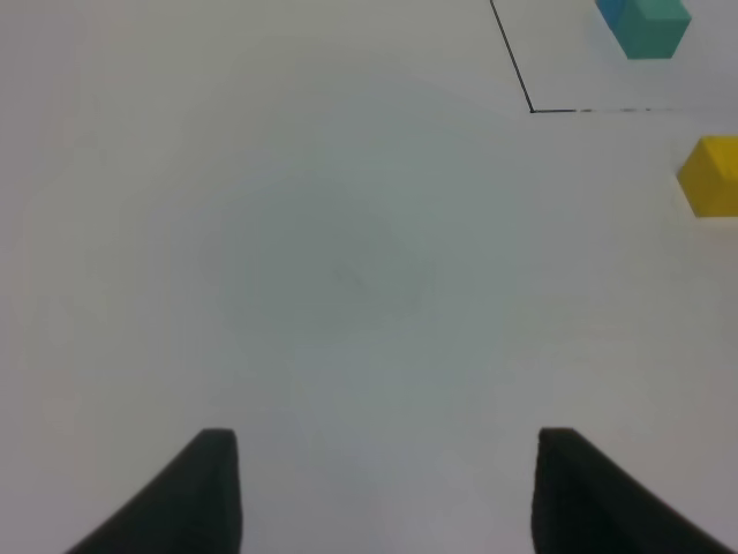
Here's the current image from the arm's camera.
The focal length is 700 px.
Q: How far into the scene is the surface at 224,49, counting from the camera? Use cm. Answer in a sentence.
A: Looking through the camera, the surface at 224,49 is about 56.7cm away.
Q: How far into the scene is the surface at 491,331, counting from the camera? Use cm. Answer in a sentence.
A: Looking through the camera, the surface at 491,331 is about 41.5cm away.
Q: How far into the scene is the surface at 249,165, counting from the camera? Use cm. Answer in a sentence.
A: Looking through the camera, the surface at 249,165 is about 48.8cm away.
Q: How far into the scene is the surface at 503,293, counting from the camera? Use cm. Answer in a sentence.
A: Looking through the camera, the surface at 503,293 is about 43.3cm away.
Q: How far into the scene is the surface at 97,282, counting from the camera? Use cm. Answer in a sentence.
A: Looking through the camera, the surface at 97,282 is about 41.8cm away.
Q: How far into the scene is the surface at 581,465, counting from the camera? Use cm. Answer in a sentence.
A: Looking through the camera, the surface at 581,465 is about 10.4cm away.
